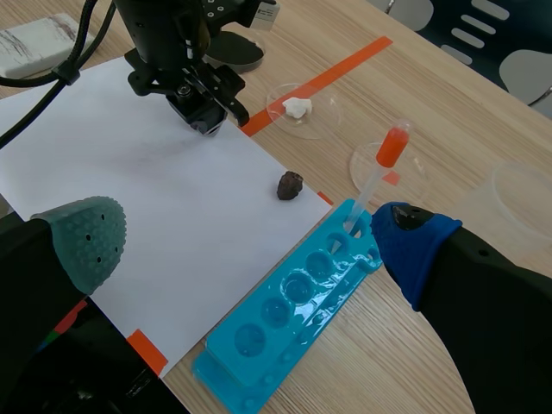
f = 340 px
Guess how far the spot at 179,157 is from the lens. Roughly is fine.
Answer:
around 33 centimetres
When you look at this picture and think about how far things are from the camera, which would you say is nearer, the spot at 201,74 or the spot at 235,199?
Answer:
the spot at 201,74
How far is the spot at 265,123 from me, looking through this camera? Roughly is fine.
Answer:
around 38 centimetres
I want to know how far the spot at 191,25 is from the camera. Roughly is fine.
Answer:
around 24 centimetres
